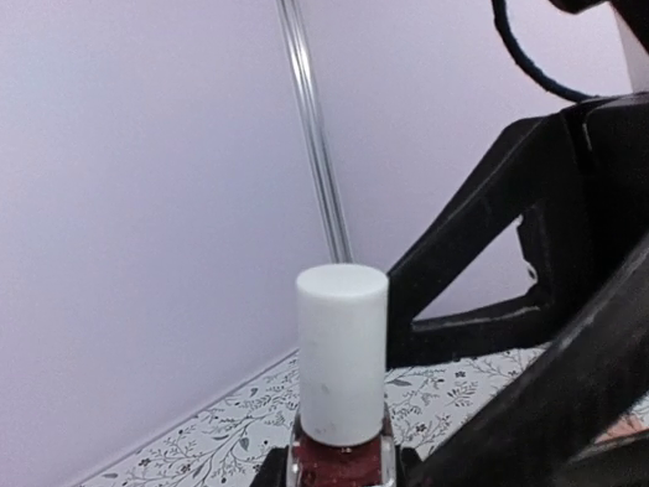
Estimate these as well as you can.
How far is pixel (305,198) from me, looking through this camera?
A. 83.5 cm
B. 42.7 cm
A. 83.5 cm
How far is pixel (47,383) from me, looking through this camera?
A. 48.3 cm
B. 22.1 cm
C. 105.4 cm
A. 48.3 cm
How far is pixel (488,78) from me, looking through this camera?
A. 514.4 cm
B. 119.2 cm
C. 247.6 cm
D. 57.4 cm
D. 57.4 cm
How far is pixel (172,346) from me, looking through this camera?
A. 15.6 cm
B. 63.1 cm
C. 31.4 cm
B. 63.1 cm
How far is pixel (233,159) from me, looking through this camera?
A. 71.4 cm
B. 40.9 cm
A. 71.4 cm
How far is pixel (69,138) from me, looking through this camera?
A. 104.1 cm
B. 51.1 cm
B. 51.1 cm
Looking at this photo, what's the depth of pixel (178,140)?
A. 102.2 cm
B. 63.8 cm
B. 63.8 cm
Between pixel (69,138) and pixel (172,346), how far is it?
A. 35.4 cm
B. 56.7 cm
A. 35.4 cm
